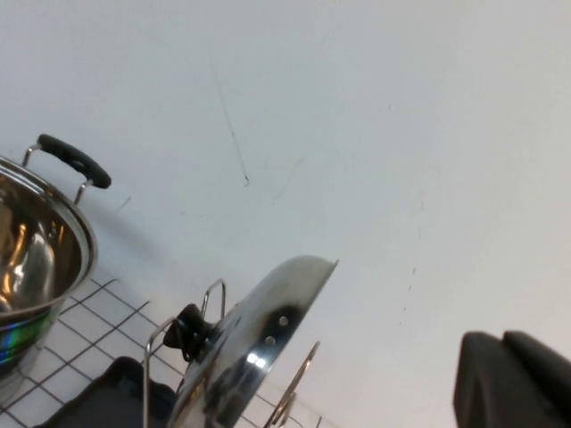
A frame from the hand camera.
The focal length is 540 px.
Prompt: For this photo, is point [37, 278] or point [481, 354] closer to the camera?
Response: Point [481, 354] is closest.

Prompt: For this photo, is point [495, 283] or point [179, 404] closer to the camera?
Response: Point [179, 404] is closest.

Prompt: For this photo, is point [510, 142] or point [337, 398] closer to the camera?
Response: Point [510, 142] is closest.

